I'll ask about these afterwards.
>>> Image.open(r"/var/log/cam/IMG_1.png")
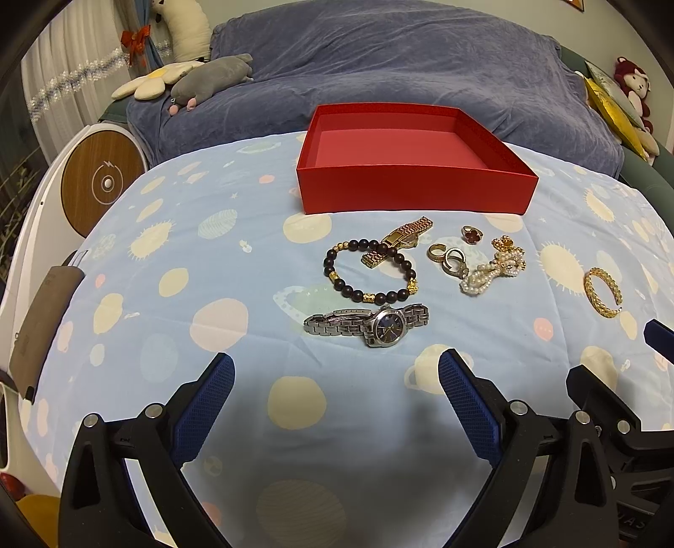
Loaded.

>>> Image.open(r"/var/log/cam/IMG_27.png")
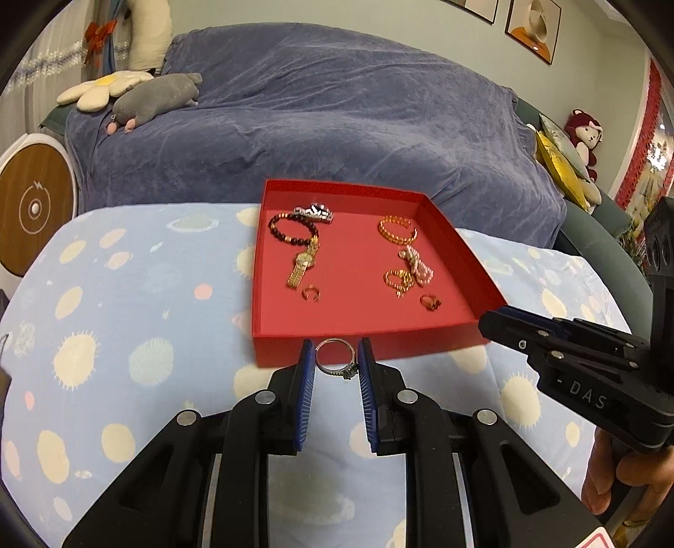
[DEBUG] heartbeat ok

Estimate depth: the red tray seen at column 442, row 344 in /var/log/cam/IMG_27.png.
about 0.218 m

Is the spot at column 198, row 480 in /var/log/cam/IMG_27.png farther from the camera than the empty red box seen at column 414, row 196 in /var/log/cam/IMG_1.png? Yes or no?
no

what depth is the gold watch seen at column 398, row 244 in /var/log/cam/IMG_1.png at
about 0.205 m

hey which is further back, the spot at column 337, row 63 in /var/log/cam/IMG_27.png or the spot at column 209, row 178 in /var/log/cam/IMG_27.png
the spot at column 337, row 63 in /var/log/cam/IMG_27.png

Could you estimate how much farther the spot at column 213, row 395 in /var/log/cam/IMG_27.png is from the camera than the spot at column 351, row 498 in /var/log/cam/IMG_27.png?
about 0.035 m

